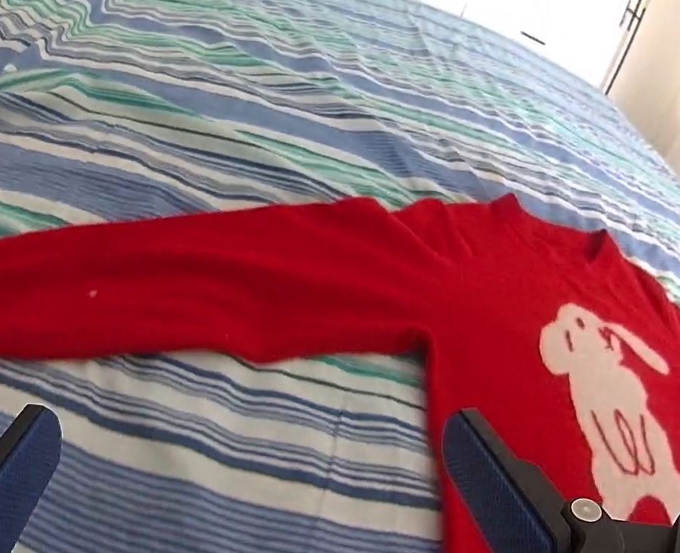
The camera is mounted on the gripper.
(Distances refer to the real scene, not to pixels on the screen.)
Euclidean distance the spot at (136,25) to the spot at (263,292) ... 0.49 meters
lens-to-spot at (136,25) distance ... 0.51 meters
sensor-to-spot at (127,435) distance ... 0.18 meters
direct distance the spot at (446,382)–the spot at (127,435) ... 0.17 meters
the spot at (263,292) depth estimate ... 0.26 meters
estimated 3D distance, the spot at (639,368) to the spot at (226,495) ... 0.35 meters
sensor-to-spot at (446,382) distance ... 0.25 meters
